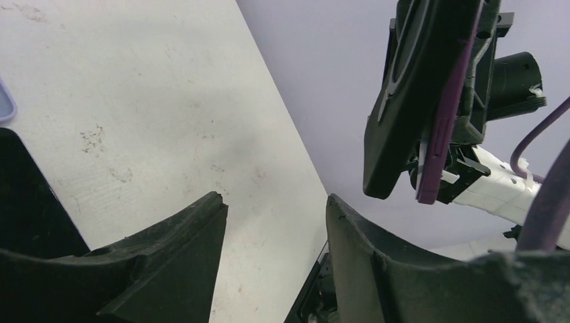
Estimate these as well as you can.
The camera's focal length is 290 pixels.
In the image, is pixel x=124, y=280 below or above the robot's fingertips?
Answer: below
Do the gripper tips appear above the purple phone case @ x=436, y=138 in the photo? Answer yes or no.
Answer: no
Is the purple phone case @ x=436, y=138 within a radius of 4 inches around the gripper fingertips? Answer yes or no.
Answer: yes
